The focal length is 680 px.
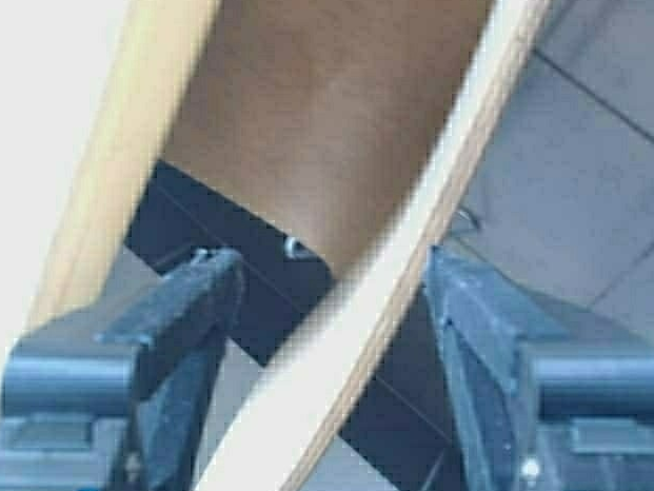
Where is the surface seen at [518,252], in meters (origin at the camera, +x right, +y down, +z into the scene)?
(0.307, 0.011, 1.084)

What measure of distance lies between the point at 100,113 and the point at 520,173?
869 millimetres

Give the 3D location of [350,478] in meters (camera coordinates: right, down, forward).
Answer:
(0.036, 0.358, 1.053)

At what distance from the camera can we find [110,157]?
29.7 centimetres

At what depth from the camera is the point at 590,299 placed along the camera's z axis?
3.457ft

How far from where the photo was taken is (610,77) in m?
0.97

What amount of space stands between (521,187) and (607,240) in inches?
5.99

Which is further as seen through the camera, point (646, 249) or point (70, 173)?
point (646, 249)

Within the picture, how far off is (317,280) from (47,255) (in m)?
0.89

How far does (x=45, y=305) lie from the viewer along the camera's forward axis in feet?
1.15

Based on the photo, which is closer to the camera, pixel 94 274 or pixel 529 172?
pixel 94 274

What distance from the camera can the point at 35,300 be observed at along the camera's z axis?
348 millimetres

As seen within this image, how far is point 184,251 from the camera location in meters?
1.20

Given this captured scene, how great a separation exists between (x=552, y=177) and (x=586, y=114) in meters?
0.11

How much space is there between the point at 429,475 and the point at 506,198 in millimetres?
480

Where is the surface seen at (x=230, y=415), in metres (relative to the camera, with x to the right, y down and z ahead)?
(-0.141, 0.248, 1.008)

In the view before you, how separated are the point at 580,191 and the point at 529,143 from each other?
107 millimetres

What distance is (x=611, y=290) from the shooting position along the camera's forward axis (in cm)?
103.9

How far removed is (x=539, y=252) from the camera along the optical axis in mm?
1070

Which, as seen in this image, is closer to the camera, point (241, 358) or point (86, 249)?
point (86, 249)

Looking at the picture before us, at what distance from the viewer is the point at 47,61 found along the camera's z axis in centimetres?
28.6
